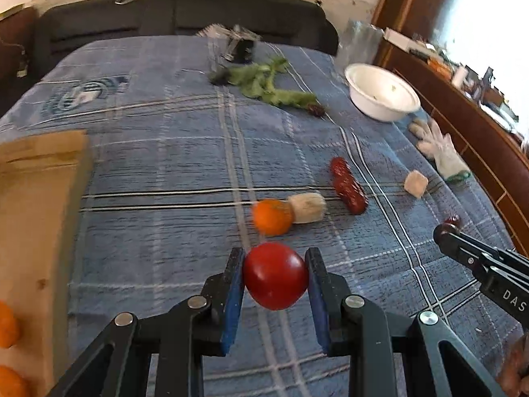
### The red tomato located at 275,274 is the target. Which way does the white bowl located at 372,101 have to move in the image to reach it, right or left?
Left.

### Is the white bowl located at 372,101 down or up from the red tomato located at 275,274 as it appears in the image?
Up.

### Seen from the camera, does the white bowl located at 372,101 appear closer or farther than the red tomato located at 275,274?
Farther.

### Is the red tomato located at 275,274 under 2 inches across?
Yes.

